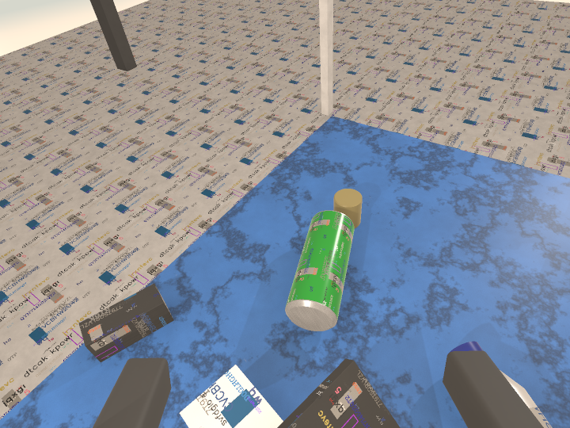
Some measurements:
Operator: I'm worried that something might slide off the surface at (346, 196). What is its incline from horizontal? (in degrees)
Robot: Approx. 0°.
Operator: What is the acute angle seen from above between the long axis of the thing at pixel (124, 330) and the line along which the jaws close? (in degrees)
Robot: Approx. 32°.
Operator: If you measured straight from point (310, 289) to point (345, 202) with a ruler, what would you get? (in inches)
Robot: Approx. 5.6 inches.
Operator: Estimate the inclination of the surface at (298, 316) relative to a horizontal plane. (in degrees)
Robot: Approx. 90°.
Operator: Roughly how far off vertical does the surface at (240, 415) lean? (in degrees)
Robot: Approx. 90°.
